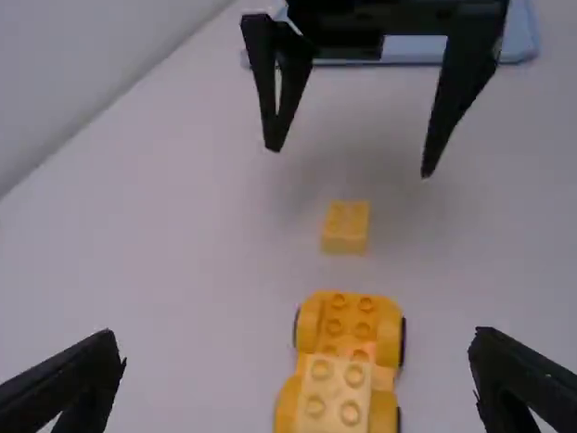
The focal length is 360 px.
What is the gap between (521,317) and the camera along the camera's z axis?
21.2 cm

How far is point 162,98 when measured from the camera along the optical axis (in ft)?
1.667

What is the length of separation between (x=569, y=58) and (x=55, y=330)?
22.41 inches

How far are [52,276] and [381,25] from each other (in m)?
0.313

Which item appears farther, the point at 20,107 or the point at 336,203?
the point at 20,107

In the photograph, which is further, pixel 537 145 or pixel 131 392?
pixel 537 145

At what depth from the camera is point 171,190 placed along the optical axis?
35.8 centimetres

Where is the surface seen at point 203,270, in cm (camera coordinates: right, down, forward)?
(-6.5, 4.2, 28.1)

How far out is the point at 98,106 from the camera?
0.526 metres

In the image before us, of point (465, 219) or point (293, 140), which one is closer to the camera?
point (465, 219)

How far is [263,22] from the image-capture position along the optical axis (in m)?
0.205

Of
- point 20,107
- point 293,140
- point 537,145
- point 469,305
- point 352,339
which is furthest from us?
point 20,107

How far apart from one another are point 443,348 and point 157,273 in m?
0.212

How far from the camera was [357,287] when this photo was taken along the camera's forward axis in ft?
0.808

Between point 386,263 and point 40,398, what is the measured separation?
0.221 meters

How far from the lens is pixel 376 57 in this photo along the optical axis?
23.6 centimetres

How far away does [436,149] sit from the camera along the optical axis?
0.605 feet

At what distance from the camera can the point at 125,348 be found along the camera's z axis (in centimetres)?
24.6

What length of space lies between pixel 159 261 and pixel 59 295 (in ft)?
0.269

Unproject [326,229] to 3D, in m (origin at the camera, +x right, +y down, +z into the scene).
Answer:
(0.027, 0.009, 0.264)

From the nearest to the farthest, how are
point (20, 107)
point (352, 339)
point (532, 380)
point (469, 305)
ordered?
point (532, 380) → point (352, 339) → point (469, 305) → point (20, 107)

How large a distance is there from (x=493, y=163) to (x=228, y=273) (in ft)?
0.788

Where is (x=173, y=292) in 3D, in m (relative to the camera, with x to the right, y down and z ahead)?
(-0.086, 0.057, 0.271)
